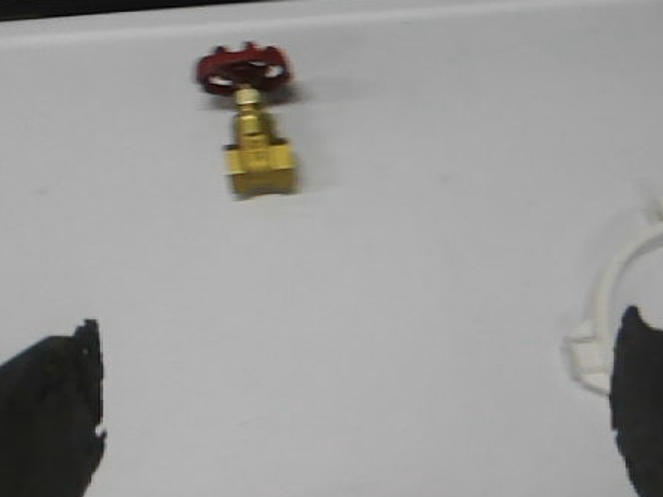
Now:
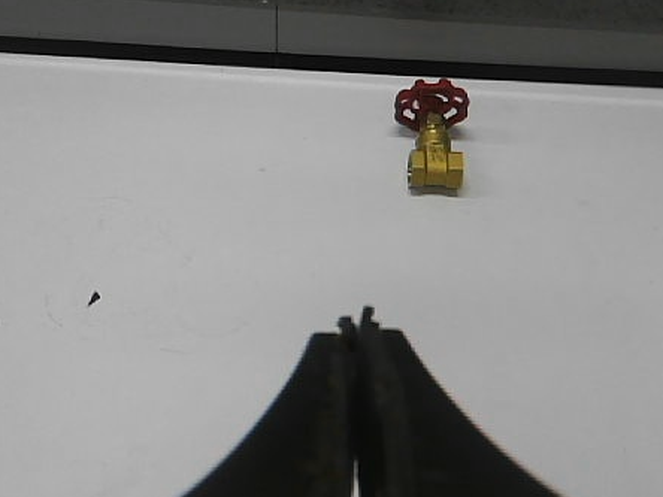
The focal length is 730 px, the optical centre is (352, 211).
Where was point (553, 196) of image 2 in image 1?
[409, 173]
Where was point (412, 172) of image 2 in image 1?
[230, 176]
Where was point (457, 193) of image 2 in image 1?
[292, 189]
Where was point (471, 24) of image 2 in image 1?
out of view
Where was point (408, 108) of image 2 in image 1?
[216, 77]
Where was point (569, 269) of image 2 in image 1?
[430, 283]
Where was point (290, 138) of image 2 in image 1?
[67, 136]
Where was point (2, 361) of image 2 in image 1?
out of view
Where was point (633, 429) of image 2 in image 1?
out of view
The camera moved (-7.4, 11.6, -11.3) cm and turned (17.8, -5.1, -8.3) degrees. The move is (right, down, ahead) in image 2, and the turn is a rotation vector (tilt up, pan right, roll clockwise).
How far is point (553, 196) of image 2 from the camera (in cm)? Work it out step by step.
Match in image 1: (409, 173)
Lens distortion: small
Without the rotation = (409, 173) rotated by (-17.8, 5.1, 8.3) degrees = (467, 419)
Shift in y = 419 - 196 = 223 px
Pixels from centre = 419 - 211 = 208 px
Depth = (focal length × move down - pixels from centre × move ahead) / shift = (730 × 11.6 - 208 × (-11.3)) / 223 = (8468 - (-2350.4)) / 223 = 10818.4 / 223 = 48.5 cm
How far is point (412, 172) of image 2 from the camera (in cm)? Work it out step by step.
Match in image 1: (230, 176)
Lens distortion: small
Without the rotation = (230, 176) rotated by (-17.8, 5.1, 8.3) degrees = (283, 393)
Shift in y = 393 - 172 = 221 px
Pixels from centre = 393 - 211 = 182 px
Depth = (focal length × move down - pixels from centre × move ahead) / shift = (730 × 11.6 - 182 × (-11.3)) / 221 = (8468 - (-2056.6)) / 221 = 10524.6 / 221 = 47.6 cm
